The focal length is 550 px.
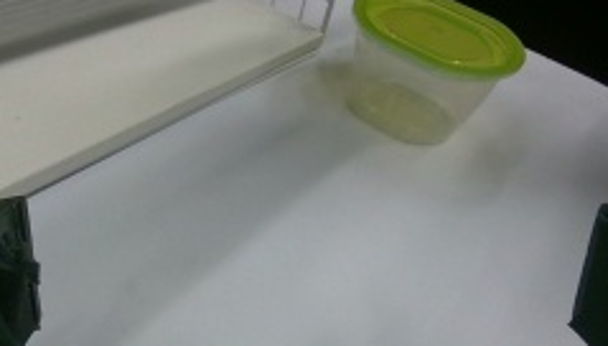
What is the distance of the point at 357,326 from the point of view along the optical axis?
0.756 feet

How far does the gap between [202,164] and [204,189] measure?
0.019 meters

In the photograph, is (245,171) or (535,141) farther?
(535,141)

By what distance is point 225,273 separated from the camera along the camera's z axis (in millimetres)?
233

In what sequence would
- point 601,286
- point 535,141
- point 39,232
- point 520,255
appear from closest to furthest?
point 601,286 < point 39,232 < point 520,255 < point 535,141

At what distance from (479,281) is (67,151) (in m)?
0.204

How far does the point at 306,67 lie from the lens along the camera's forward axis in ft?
1.279

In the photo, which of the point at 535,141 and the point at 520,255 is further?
the point at 535,141

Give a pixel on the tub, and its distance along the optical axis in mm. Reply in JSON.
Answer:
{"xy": [428, 54], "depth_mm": 304}

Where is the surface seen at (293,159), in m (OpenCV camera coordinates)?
(-0.006, -0.007, 0.306)

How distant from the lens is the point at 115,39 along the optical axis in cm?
32.7

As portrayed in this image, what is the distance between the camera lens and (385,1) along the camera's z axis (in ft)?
1.168

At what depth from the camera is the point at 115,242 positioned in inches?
9.03

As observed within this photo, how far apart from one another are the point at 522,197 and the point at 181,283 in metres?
0.213

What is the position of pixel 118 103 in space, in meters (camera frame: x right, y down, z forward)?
(-0.097, -0.036, 0.282)

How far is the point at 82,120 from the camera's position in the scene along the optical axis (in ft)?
0.867

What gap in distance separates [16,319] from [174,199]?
0.598 feet

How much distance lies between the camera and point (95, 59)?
0.306 metres
